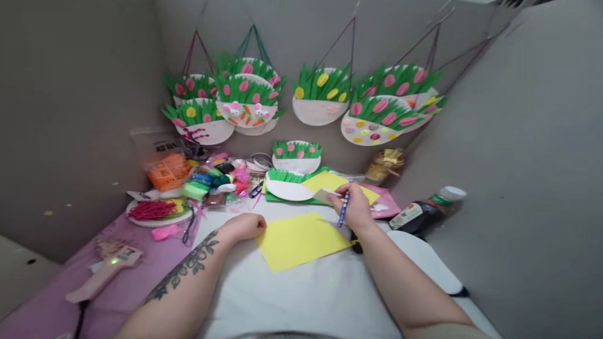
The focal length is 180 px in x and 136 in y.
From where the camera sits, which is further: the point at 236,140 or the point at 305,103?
the point at 236,140

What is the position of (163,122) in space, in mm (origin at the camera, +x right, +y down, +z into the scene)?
(-420, -191, 510)

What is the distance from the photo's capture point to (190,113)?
48.5 cm

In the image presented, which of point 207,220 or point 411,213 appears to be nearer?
point 207,220

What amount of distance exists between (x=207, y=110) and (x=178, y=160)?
21.1 cm

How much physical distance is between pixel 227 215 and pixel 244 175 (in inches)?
6.51

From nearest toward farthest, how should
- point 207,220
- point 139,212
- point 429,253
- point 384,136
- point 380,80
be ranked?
point 139,212 < point 207,220 < point 429,253 < point 380,80 < point 384,136

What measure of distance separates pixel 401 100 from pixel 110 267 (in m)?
0.80

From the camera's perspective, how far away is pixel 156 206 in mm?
352

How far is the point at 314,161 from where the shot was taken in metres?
0.67

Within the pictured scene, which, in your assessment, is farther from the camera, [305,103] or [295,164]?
[295,164]

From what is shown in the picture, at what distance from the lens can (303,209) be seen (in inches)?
21.86

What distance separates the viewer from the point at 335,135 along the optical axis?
0.69 m

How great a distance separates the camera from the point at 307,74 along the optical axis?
467 millimetres

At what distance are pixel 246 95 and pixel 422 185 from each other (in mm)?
623

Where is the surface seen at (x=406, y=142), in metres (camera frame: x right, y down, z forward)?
(0.338, -0.111, 0.691)

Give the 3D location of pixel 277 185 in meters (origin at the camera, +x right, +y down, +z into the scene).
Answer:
(-0.076, 0.070, 0.561)

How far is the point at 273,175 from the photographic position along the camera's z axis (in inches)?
24.09

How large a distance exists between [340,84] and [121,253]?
706 mm

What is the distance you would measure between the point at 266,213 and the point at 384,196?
1.403 feet

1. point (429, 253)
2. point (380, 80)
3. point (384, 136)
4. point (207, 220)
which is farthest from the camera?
point (384, 136)

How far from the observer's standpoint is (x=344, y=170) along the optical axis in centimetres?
73.4

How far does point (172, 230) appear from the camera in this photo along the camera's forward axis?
13.68 inches
